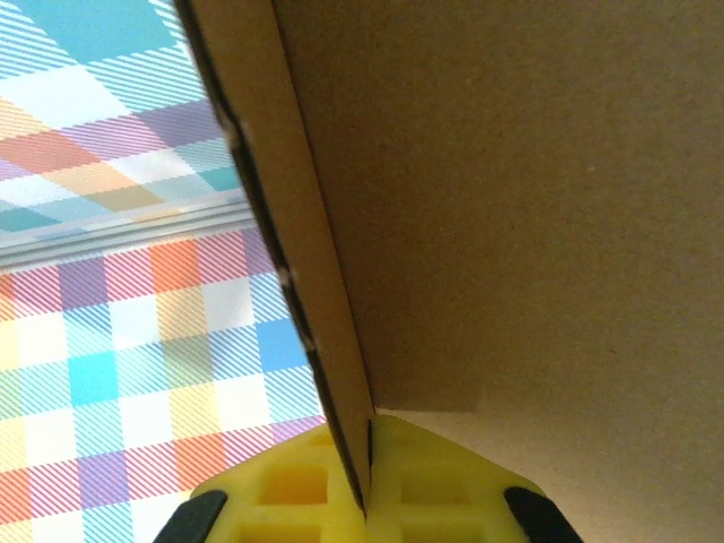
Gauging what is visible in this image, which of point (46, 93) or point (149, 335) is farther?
point (149, 335)

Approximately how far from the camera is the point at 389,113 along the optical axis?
0.222ft

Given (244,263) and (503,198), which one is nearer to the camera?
(503,198)

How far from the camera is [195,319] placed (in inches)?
31.41

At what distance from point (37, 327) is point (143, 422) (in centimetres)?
26.4

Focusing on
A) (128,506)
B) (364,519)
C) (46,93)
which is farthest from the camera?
(128,506)

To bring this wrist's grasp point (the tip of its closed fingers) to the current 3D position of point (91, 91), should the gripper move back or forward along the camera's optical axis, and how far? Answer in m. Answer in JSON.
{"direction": "forward", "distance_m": 0.332}

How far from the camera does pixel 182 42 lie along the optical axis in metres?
0.382

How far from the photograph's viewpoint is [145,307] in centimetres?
80.3

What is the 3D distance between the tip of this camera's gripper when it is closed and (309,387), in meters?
0.708

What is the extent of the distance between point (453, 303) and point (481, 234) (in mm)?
16

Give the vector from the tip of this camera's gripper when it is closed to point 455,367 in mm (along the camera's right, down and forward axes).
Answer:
(20, -14, 5)

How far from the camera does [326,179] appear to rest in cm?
7.4

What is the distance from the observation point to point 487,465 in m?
0.070

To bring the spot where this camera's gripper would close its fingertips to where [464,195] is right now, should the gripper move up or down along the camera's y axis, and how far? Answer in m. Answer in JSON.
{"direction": "up", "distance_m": 0.048}

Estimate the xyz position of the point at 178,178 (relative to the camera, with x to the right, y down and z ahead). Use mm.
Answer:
(-261, -139, 647)

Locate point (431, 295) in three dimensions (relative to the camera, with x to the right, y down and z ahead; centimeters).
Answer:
(1.5, 0.4, 8.8)

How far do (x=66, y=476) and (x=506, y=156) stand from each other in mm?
950

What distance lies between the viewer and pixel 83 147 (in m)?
0.520

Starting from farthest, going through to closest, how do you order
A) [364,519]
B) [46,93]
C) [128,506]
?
1. [128,506]
2. [46,93]
3. [364,519]

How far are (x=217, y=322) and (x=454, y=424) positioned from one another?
0.742 meters

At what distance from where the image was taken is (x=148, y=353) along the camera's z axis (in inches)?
31.17

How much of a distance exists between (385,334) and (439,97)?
48 millimetres

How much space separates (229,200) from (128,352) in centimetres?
32.7

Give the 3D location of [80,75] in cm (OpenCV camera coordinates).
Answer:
(-25.0, -17.9, 39.9)

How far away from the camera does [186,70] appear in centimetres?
41.8
